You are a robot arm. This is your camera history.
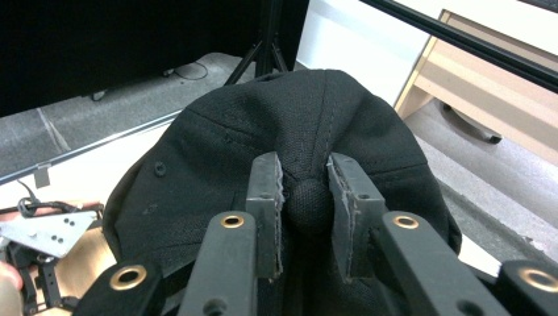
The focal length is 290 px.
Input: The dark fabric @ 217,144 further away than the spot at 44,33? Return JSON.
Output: {"result": false}
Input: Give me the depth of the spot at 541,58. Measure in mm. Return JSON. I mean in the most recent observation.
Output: {"result_mm": 986}
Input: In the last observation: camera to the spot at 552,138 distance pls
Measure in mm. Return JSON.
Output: {"result_mm": 1123}
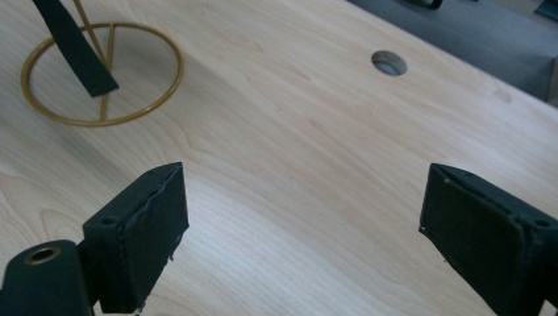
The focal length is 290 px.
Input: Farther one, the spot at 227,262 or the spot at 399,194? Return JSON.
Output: {"result": "spot at 399,194"}
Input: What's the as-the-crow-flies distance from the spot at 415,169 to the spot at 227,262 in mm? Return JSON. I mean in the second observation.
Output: {"result_mm": 208}
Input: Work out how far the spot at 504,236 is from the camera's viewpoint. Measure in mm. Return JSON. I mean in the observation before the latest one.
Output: {"result_mm": 1274}
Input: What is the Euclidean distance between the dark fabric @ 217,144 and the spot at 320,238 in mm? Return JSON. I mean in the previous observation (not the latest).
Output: {"result_mm": 69}
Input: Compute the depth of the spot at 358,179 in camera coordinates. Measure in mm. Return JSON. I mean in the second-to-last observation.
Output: {"result_mm": 87}
